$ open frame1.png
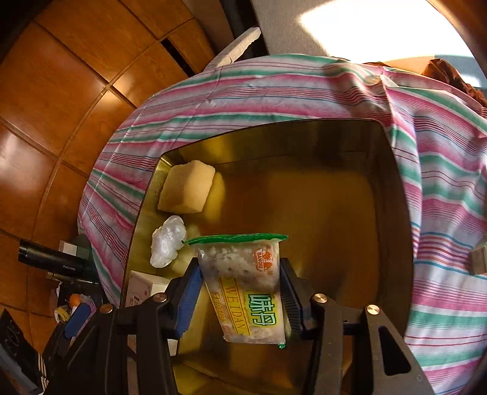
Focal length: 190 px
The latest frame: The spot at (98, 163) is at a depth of 55.8 cm.
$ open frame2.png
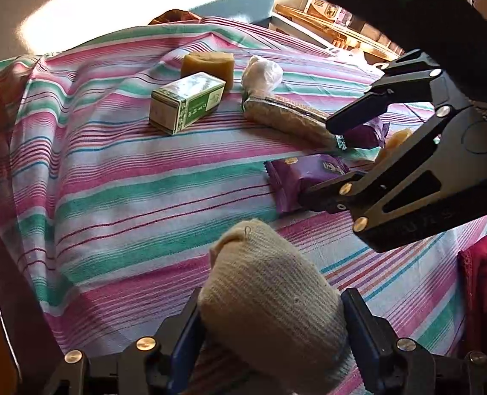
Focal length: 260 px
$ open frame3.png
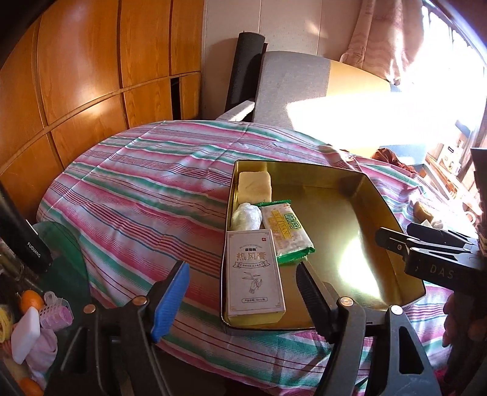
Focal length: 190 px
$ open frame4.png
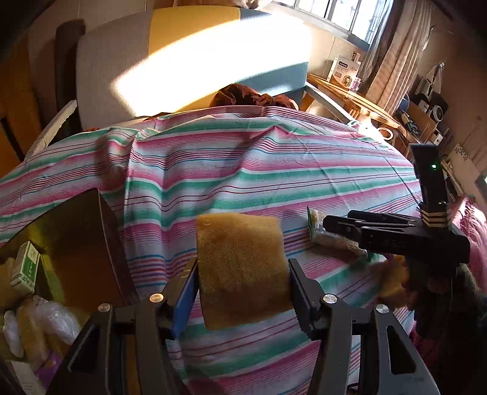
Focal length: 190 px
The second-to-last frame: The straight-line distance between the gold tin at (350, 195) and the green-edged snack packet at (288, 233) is 21.1 cm.
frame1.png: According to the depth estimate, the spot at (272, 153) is 21.3 cm from the camera.
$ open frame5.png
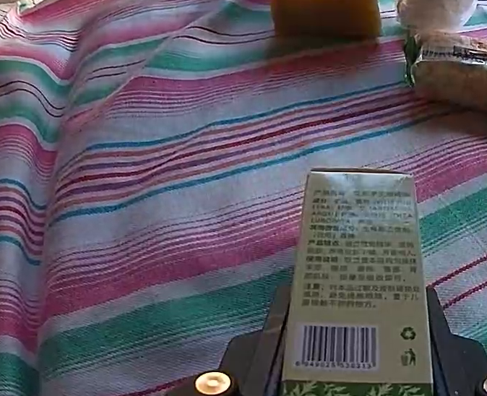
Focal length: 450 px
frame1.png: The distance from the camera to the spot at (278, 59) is 27.3 cm.
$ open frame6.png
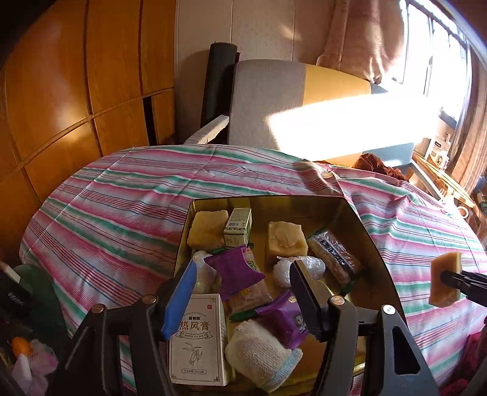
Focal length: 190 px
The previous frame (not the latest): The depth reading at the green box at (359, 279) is 9.6 cm.
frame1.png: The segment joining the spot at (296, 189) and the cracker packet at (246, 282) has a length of 12.6 cm.
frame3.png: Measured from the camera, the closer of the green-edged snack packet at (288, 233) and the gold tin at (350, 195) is the green-edged snack packet.
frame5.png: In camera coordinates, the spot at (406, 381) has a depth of 7.6 cm.
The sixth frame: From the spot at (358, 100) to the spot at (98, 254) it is 118.9 cm.
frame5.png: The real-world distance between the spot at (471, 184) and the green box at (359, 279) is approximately 8.2 cm.
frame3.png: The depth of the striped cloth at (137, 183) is 35.0 cm.
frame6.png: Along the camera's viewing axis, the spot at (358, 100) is 71.0 cm out.
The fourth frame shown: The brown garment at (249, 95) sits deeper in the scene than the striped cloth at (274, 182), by 22.4 cm.
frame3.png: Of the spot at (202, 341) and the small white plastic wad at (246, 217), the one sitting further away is the small white plastic wad at (246, 217).
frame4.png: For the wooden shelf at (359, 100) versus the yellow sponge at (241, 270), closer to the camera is the yellow sponge.
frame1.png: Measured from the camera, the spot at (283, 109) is 24.2 cm away.
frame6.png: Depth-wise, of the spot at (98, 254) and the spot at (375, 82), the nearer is the spot at (98, 254).
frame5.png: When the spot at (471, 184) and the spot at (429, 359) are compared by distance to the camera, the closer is the spot at (429, 359).
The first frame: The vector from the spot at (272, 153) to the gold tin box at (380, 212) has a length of 13.9 cm.
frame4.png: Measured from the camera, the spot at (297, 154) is 34.0 cm away.
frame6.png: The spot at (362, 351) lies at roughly 15.8 cm from the camera.
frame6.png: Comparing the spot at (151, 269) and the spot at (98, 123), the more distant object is the spot at (98, 123).
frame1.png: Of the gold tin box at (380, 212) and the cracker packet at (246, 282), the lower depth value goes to the cracker packet.
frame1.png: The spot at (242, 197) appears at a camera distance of 21.7 cm.
